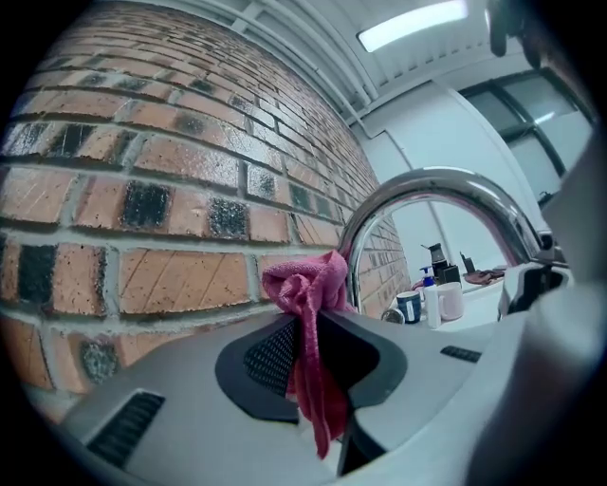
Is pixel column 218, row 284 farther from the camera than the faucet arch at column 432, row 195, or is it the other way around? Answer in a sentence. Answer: Of pixel column 218, row 284 and the faucet arch at column 432, row 195, the one with the larger depth is pixel column 218, row 284.
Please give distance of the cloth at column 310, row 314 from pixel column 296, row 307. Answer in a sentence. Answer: The distance of the cloth at column 310, row 314 from pixel column 296, row 307 is about 1.2 centimetres.
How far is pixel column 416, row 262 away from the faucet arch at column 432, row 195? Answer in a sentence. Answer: A string stretched from pixel column 416, row 262 to the faucet arch at column 432, row 195 would measure 140.8 centimetres.
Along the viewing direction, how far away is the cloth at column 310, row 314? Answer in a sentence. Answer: The estimated depth of the cloth at column 310, row 314 from the camera is 9.5 centimetres.
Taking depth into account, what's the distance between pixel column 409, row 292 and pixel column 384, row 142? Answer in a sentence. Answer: Pixel column 409, row 292 and pixel column 384, row 142 are 168.3 centimetres apart.
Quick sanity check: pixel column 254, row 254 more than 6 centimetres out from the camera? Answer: yes
